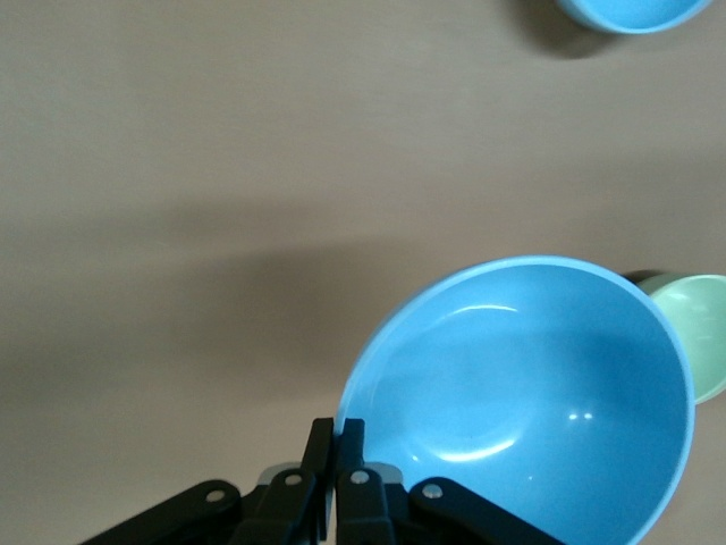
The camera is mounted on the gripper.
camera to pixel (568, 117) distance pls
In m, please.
It's about 0.369 metres away.

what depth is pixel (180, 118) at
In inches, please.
I'd say 13.2 inches.

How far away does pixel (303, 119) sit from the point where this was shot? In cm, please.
Depth: 34.6 centimetres.

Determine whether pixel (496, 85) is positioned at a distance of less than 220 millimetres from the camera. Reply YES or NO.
NO

